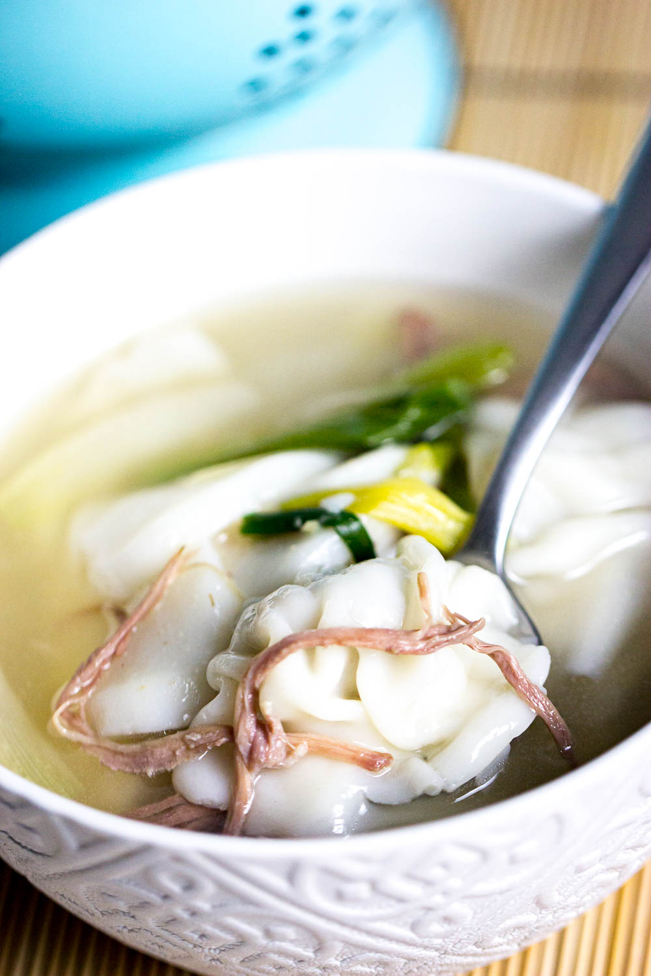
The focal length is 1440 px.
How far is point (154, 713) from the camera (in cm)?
25.1
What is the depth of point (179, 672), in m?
0.254
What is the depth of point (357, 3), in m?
0.339
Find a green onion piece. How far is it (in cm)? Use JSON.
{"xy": [385, 421], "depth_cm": 30.4}
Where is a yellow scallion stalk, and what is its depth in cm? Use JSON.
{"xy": [415, 511], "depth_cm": 27.4}
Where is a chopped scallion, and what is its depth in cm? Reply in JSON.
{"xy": [318, 515], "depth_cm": 27.6}
